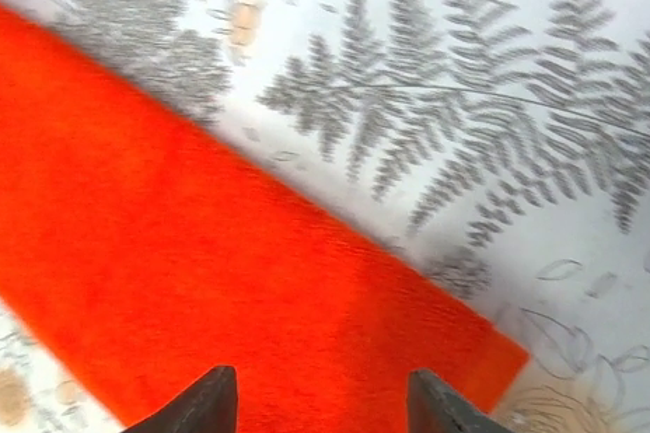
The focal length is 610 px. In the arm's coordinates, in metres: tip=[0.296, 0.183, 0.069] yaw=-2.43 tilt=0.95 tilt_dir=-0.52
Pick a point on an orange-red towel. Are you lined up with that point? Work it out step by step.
Orange-red towel: at (167, 265)
Spot straight below the gripper: (406, 355)
Error right in the picture: about -0.103 m
Error up in the picture: about 0.033 m
Picture right, in the arm's axes = (cos(yaw), sin(yaw)) = (cos(-2.43), sin(-2.43)) = (-0.757, -0.653)
Picture up, in the arm's axes = (-sin(yaw), cos(yaw)) = (0.653, -0.757)
Move = error right * picture right + error up * picture up = -0.103 * (-0.757, -0.653) + 0.033 * (0.653, -0.757) = (0.100, 0.042) m
Target = tip + move = (0.296, 0.183) + (0.100, 0.042) = (0.396, 0.225) m
Length of the move = sqrt(0.100^2 + 0.042^2) = 0.108 m
Lined up (within 0.02 m)? 0.108 >= 0.02, so no
